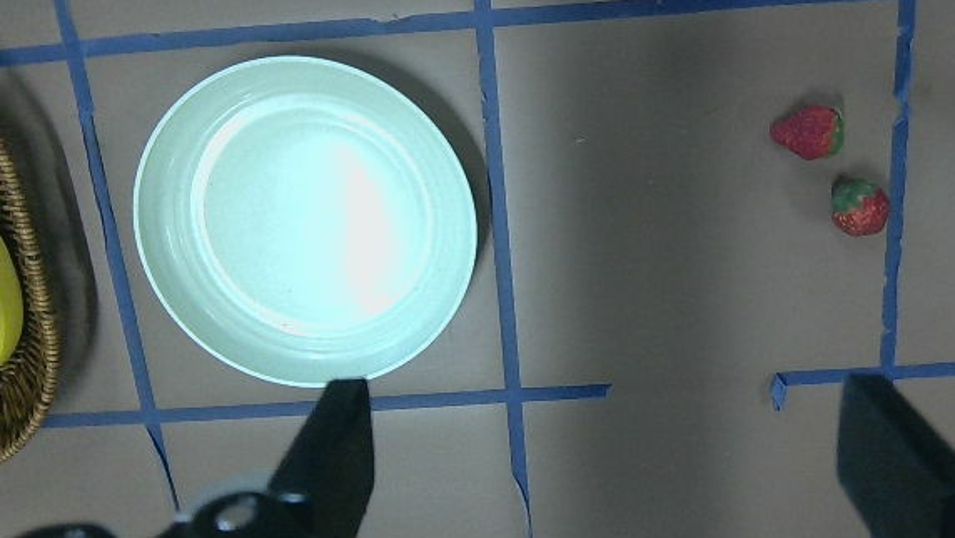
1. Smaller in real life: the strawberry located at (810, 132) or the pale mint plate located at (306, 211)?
the strawberry
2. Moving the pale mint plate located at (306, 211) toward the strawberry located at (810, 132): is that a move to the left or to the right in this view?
right
